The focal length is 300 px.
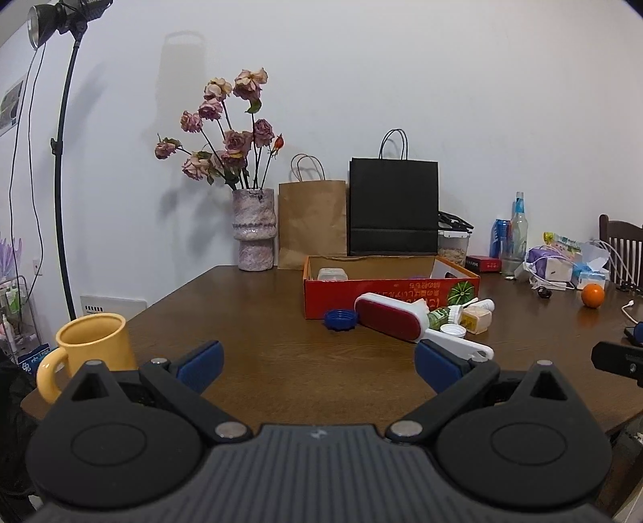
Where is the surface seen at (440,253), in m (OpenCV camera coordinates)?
(0.354, -0.045, 0.837)

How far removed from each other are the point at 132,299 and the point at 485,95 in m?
1.531

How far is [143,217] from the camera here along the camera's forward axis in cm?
96.7

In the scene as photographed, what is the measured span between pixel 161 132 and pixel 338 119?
630mm

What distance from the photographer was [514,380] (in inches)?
3.08

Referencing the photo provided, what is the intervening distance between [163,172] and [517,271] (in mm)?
1196

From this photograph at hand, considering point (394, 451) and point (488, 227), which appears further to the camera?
point (488, 227)

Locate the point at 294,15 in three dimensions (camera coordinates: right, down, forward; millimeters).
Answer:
(-88, -888, 772)

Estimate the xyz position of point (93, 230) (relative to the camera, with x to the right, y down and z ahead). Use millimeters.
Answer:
(-950, -160, 991)

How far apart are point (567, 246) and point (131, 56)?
1856 mm

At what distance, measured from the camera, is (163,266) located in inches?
39.56

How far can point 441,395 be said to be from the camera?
0.240ft

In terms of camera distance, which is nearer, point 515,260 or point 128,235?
point 515,260

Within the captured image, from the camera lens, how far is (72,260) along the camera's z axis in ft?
3.370

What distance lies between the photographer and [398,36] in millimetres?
773

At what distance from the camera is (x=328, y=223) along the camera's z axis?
86.2 cm

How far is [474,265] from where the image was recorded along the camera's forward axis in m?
0.852

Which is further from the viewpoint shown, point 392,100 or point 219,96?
point 392,100

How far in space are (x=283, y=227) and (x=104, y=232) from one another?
0.773 m

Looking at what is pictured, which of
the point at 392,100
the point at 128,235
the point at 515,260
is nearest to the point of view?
the point at 515,260

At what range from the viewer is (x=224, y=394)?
0.991 ft

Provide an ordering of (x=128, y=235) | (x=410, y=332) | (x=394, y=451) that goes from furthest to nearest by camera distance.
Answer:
(x=128, y=235) > (x=410, y=332) > (x=394, y=451)

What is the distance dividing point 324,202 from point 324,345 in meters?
0.534
